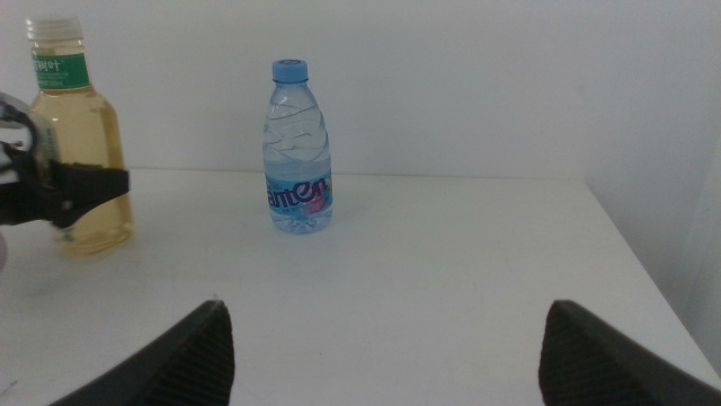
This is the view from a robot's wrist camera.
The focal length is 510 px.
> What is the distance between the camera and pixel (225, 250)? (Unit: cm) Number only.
48.9
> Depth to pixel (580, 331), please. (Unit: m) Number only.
0.099
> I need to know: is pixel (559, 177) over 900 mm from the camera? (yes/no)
no
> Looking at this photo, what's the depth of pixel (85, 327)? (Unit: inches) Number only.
15.3
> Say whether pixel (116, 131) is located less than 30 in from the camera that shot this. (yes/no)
yes
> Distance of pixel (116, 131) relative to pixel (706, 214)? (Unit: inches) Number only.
26.1
